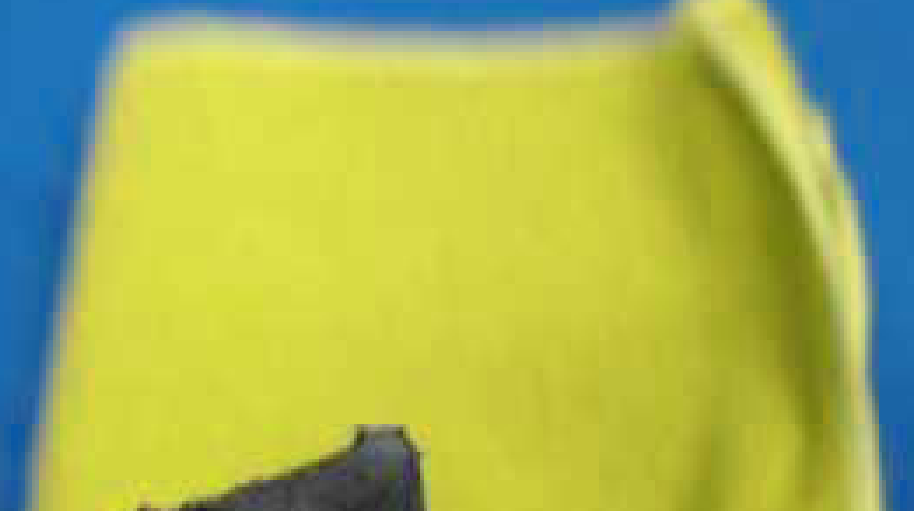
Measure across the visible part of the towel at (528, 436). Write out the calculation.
Physical size ≈ 14.1 cm
Edges: (32, 485), (869, 404)
Size in pixels = √((869 - 32)² + (485 - 404)²) = 841 px
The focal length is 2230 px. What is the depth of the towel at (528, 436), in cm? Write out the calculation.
Distance from the camera = focal length × physical size / size in pixels = 2230 × 14.1 / 841 = 37.4 cm
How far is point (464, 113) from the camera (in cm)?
41.7
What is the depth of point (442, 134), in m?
0.41
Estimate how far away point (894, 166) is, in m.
0.42
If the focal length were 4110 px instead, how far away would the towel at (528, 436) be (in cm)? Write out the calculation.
Distance from the camera = focal length × physical size / size in pixels = 4110 × 14.1 / 841 = 68.9 cm
